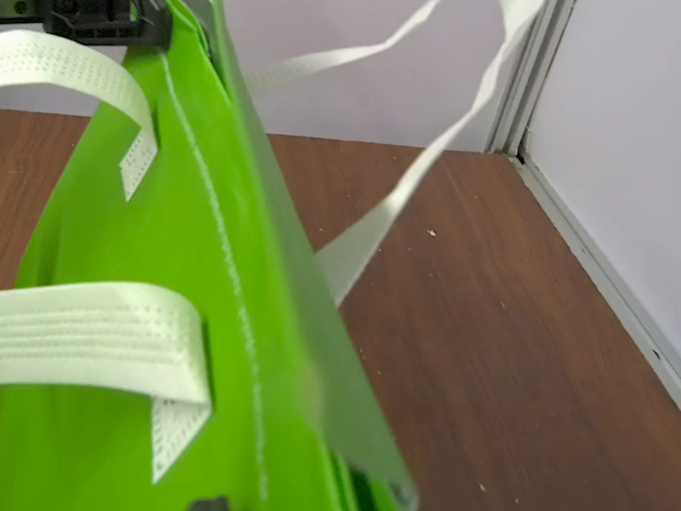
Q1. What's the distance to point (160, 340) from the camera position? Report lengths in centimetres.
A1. 11.2 centimetres.

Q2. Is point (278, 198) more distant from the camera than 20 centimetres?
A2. No.

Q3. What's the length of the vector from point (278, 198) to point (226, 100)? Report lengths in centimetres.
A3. 4.1 centimetres.

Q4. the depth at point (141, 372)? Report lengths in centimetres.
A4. 11.5 centimetres.

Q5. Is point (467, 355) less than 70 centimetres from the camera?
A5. Yes.

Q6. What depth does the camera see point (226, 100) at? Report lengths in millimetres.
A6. 139 millimetres.

